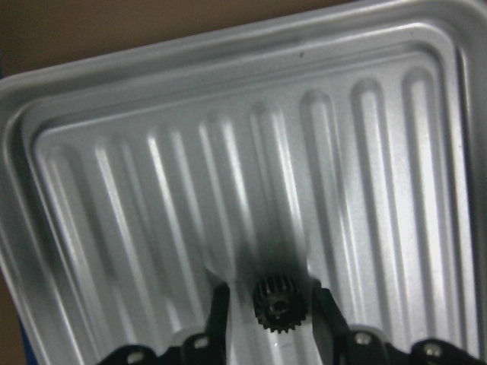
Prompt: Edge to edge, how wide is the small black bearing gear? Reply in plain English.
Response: The small black bearing gear is approximately 2.1 centimeters in width.

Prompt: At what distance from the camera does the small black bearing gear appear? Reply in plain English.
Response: The z-distance from the camera to the small black bearing gear is 14.7 centimeters.

